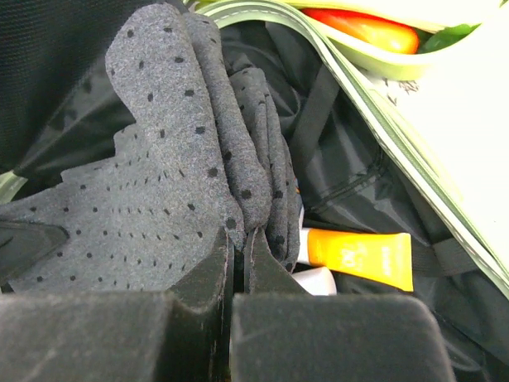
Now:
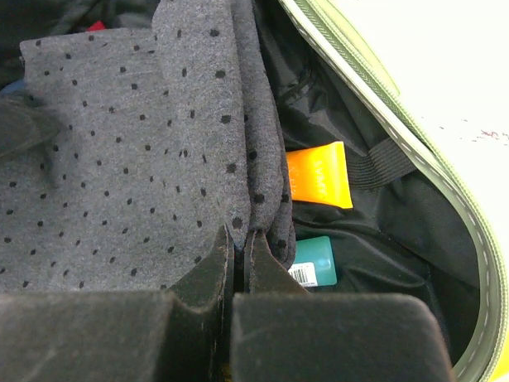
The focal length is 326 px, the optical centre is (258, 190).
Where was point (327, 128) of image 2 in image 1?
[391, 215]
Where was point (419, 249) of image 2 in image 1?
[476, 337]
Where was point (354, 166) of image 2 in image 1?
[416, 254]
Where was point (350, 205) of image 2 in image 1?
[411, 289]
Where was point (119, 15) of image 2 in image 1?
hidden
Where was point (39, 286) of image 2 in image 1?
hidden
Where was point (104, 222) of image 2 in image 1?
hidden
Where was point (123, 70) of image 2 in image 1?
hidden
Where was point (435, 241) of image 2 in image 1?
[494, 333]
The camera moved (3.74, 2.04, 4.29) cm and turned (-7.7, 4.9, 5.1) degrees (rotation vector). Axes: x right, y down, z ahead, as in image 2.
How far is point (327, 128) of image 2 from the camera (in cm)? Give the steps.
Match in image 1: (391, 215)
Lens distortion: small
Corrected for the turn = (391, 215) rotated by (7.7, -4.9, -5.1) degrees = (359, 161)
Shift in y = 161 - 128 = 33 px
Pixels from centre = 161 - 190 = -29 px
Depth = (focal length * move down - pixels from centre * move ahead) / shift = (326 * 2.04 - (-29) * 4.29) / 33 = (665.04 - (-124.41)) / 33 = 789.45 / 33 = 23.9 cm
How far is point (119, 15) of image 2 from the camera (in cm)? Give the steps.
Match in image 1: hidden, so can't triangulate
Estimated depth: about 28.2 cm
